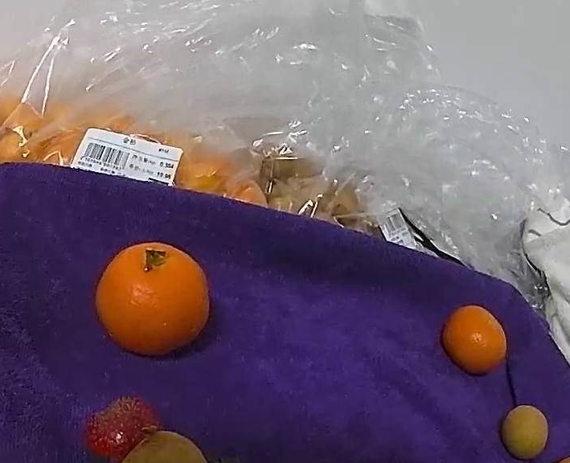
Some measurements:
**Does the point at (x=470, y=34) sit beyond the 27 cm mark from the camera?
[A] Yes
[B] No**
A

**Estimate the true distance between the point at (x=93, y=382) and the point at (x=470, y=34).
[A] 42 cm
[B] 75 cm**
A

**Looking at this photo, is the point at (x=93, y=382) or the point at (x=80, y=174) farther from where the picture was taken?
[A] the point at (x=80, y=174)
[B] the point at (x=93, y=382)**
A

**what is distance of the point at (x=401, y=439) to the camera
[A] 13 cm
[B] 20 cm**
B

